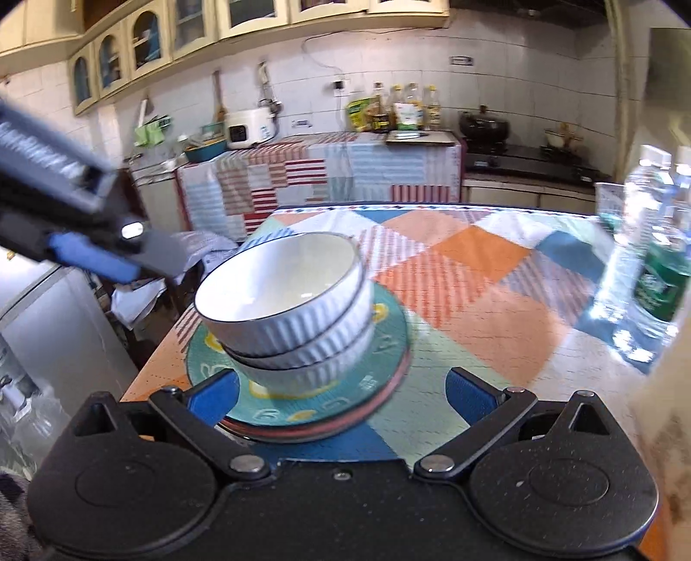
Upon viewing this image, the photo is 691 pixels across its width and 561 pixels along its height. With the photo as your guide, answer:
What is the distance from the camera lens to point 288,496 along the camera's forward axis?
0.158ft

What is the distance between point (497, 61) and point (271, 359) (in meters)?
1.78

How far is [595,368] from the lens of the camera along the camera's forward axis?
250mm

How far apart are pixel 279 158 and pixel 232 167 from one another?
240 mm

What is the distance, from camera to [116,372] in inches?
44.30

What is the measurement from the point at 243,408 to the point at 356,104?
5.330 ft

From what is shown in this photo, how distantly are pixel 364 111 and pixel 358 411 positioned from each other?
5.248 ft

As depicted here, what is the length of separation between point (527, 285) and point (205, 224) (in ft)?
5.09

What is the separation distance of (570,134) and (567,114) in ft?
0.93

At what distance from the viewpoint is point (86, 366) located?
96.5 centimetres

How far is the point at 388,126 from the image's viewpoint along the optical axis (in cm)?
140.0

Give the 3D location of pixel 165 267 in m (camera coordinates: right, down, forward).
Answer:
(-0.073, -0.013, 0.119)

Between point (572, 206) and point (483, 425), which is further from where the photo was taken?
point (572, 206)

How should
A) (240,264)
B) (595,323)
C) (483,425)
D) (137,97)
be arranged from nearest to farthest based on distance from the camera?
(483,425) → (240,264) → (595,323) → (137,97)

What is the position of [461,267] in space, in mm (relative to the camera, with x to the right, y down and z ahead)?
(165, -44, 426)

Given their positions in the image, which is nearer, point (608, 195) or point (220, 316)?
point (220, 316)

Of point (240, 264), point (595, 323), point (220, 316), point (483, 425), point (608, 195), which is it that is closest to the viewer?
point (483, 425)

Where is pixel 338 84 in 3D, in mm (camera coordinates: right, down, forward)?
(-19, -1100, 1393)

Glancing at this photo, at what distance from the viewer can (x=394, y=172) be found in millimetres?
1244

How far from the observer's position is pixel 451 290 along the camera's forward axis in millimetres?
386

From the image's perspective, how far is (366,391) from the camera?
226 millimetres

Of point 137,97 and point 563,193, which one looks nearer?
point 563,193

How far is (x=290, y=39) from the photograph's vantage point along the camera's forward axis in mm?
1275
